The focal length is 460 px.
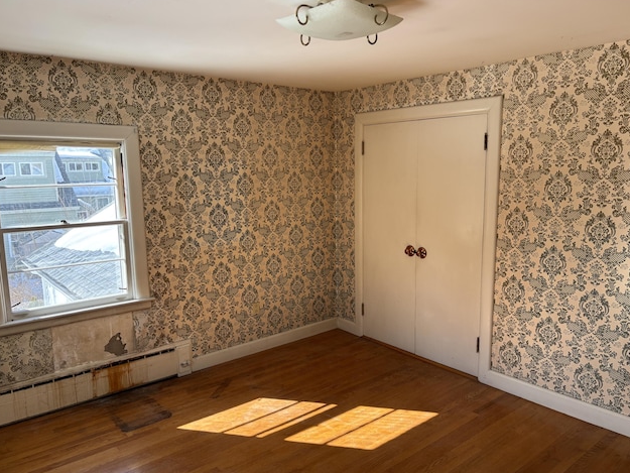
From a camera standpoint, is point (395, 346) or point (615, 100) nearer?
point (615, 100)

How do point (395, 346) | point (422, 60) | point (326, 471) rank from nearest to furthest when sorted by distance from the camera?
point (326, 471) < point (422, 60) < point (395, 346)

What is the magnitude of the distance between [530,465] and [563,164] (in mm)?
1796

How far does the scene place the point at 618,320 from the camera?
276 cm

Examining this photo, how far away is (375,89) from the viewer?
4064mm

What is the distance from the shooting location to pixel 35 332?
303 centimetres

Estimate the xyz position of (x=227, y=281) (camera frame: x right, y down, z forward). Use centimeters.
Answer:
(-74, 38, 389)

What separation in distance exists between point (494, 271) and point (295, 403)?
5.60 feet

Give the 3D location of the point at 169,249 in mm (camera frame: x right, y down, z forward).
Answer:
(-1117, 101, 3541)

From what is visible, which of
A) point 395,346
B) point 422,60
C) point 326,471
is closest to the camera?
point 326,471

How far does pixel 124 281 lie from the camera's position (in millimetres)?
3412

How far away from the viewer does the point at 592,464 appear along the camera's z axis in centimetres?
255

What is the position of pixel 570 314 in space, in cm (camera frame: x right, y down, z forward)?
(164, 50, 297)

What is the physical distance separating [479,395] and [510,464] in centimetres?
76

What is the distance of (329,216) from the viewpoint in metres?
4.60

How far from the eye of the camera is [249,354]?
407cm

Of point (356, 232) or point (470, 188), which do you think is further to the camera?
point (356, 232)

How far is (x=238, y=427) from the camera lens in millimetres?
2949

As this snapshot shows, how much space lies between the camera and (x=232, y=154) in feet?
12.5

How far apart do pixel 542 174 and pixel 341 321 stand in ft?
8.01

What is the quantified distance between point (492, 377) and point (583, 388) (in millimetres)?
617

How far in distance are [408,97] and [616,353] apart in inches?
92.4

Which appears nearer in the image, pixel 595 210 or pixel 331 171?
pixel 595 210
